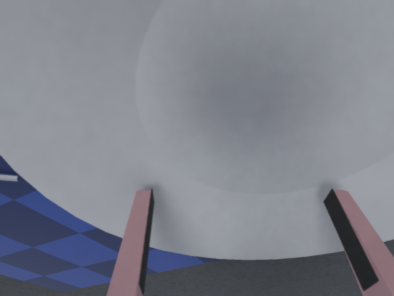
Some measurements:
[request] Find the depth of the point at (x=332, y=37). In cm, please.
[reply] The camera is 8.0 centimetres from the point at (x=332, y=37).
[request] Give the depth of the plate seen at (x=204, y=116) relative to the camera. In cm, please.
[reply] 10.3 centimetres, roughly.
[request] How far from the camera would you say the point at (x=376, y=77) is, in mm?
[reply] Around 91 millimetres.
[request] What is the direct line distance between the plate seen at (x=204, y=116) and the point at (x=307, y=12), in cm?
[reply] My estimate is 4.9 centimetres.
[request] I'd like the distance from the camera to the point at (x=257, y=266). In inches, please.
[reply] Roughly 9.5 inches.
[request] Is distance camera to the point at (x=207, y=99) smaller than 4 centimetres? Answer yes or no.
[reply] No.
